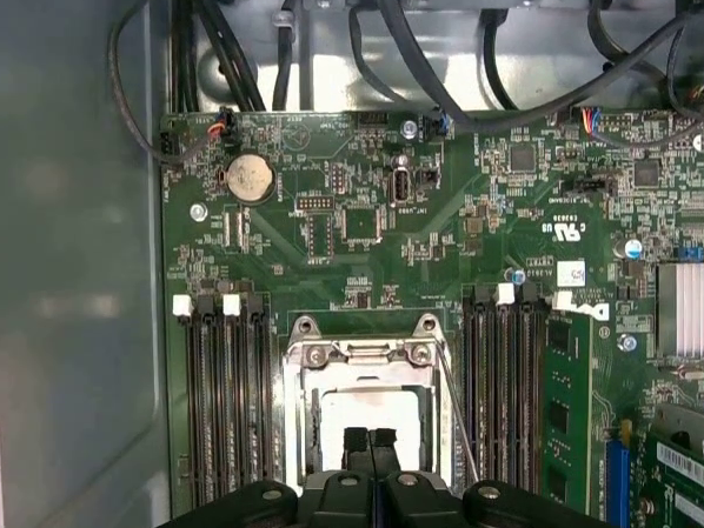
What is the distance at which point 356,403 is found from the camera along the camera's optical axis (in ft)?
0.666

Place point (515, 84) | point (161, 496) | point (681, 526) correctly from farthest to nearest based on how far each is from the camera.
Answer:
point (515, 84), point (161, 496), point (681, 526)

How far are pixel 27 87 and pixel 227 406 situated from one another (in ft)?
0.472

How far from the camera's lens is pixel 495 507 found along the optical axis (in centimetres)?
10.3

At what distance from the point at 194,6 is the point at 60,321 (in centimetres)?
15.8

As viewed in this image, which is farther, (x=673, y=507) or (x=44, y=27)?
(x=673, y=507)

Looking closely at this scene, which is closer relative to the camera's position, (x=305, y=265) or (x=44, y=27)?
(x=44, y=27)

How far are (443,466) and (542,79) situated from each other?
189 millimetres

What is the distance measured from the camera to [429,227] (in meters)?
0.211

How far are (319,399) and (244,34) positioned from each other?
0.573 feet

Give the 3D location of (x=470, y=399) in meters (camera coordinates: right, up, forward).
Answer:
(0.054, -0.061, 0.212)

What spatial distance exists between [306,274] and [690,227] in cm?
17.9

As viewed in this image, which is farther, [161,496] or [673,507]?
[161,496]

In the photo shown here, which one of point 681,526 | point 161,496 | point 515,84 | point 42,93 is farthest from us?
point 515,84

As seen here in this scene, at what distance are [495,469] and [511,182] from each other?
0.430ft

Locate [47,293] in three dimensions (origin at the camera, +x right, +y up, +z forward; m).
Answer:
(-0.084, -0.008, 0.126)

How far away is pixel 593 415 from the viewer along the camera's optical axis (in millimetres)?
217

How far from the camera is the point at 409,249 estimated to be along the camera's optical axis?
21.1 cm

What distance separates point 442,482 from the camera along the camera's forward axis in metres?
0.116

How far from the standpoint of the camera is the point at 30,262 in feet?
0.387

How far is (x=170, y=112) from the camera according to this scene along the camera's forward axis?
21.5cm

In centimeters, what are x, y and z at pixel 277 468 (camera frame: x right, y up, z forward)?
(-3.4, -9.3, 20.9)

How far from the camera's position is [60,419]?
13.1 centimetres
